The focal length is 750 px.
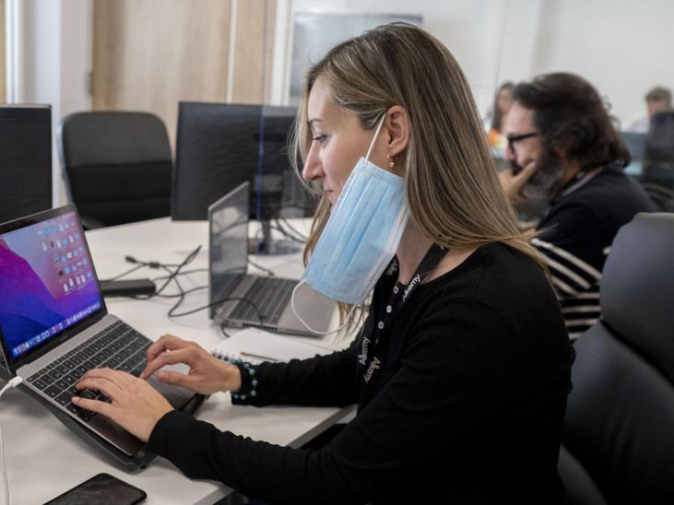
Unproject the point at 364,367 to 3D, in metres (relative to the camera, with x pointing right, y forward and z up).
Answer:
(0.04, 1.15, -0.17)

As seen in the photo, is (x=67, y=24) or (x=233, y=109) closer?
(x=233, y=109)

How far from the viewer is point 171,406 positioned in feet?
3.39

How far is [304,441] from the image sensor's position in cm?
114

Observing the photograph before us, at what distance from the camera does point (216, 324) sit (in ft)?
5.17

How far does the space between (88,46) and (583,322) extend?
3.34 meters

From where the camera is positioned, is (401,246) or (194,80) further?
(194,80)

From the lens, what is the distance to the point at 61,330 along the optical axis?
1.16m

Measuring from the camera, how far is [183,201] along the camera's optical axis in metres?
2.09

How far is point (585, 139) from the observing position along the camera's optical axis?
2050 mm

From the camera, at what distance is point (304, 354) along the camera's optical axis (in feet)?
4.71

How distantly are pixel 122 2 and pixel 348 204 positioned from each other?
11.6ft

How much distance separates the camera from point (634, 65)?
4536 millimetres

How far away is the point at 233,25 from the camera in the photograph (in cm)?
397

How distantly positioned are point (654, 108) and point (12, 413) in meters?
4.12

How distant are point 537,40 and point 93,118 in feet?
9.83

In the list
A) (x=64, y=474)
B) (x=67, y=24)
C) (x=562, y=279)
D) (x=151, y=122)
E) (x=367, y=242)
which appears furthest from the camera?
(x=67, y=24)

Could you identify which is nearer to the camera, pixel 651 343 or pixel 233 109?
pixel 651 343

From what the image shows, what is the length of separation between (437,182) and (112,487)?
580 mm

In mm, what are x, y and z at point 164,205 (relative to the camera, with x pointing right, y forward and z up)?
(-678, 2900, 187)

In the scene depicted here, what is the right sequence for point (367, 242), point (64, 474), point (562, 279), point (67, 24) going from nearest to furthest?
point (64, 474)
point (367, 242)
point (562, 279)
point (67, 24)

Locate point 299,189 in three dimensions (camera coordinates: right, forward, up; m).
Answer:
(-0.11, 2.23, 0.19)

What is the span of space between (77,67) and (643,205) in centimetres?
324
